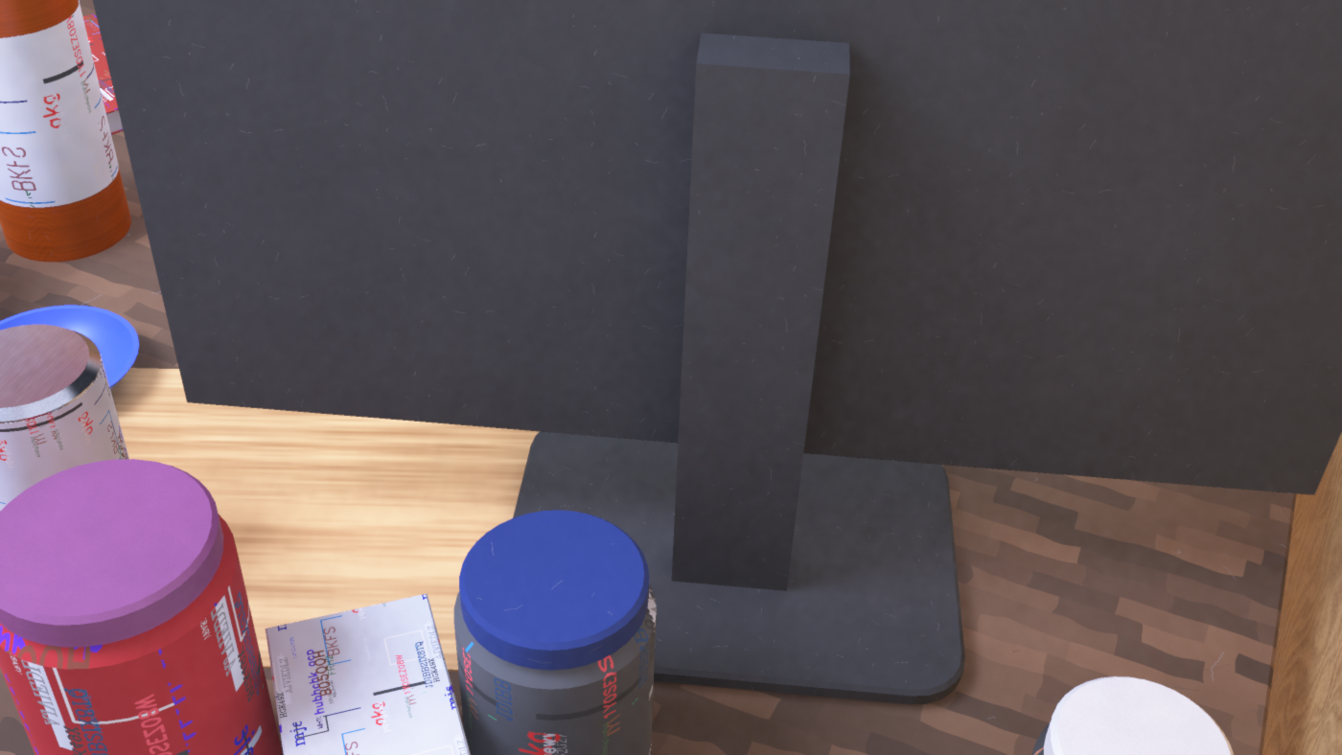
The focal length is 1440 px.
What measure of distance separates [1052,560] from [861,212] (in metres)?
0.241

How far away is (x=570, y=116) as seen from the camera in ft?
1.845

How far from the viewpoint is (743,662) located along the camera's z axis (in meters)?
0.647

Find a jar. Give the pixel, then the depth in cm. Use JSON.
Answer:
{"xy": [556, 639], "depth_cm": 51.8}

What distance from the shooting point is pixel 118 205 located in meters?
0.902

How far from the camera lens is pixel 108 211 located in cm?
89.4

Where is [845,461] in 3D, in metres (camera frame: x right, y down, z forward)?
(0.092, 0.044, 0.755)

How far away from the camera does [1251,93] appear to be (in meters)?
0.532

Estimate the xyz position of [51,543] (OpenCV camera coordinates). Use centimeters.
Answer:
(-21.4, 5.7, 49.6)

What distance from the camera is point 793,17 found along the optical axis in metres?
0.529

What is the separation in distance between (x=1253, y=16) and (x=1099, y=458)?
214mm

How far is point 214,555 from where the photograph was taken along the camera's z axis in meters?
0.503

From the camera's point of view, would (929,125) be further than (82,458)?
No

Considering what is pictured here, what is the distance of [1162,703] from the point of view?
475 mm

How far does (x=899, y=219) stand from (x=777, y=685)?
215 millimetres

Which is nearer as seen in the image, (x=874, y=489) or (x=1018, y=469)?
(x=1018, y=469)

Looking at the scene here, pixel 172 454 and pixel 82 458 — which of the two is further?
pixel 172 454

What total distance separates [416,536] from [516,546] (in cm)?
17.7
